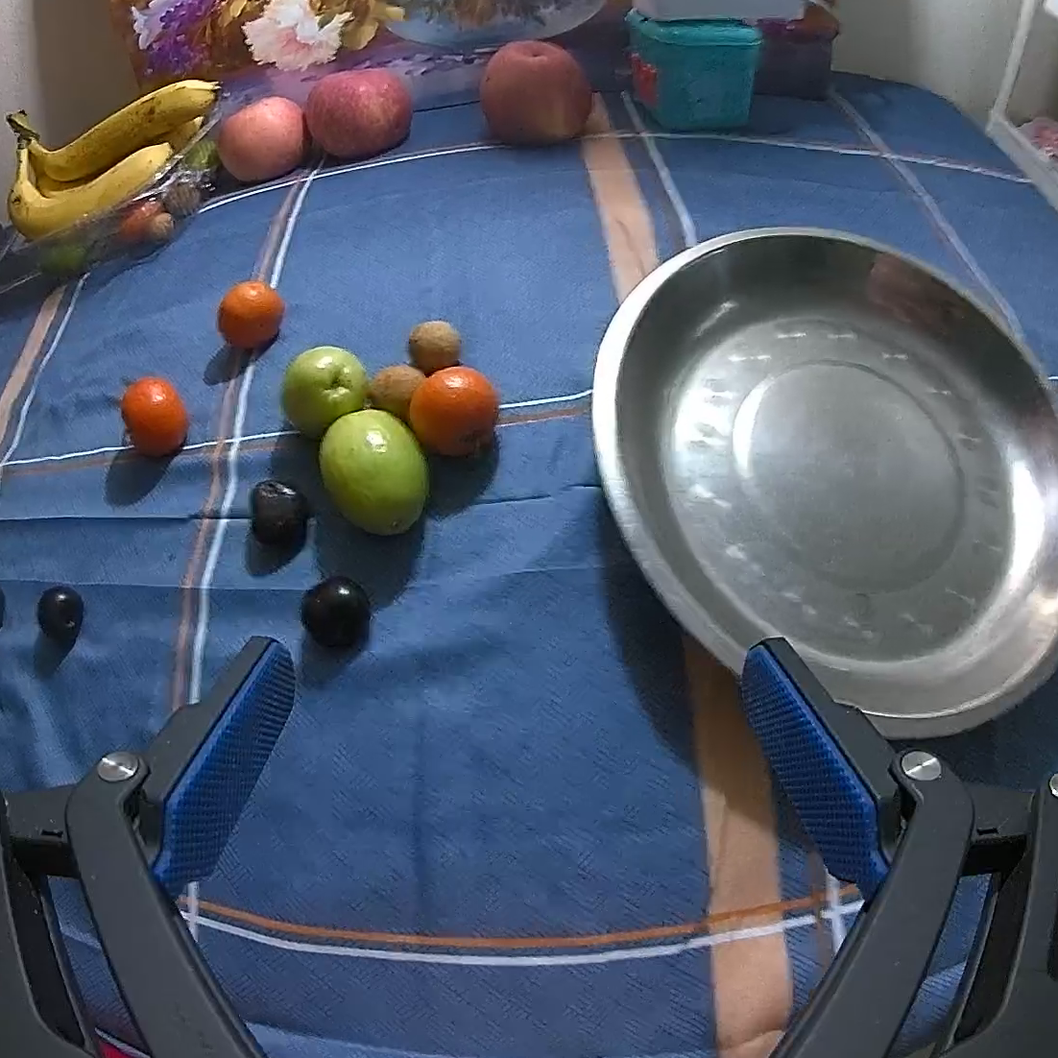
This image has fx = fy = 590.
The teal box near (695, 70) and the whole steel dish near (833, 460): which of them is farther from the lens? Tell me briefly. Looks like the teal box.
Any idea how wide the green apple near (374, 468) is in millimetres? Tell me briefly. 39 millimetres wide.
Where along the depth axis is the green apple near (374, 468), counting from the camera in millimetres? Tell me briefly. 212 millimetres.
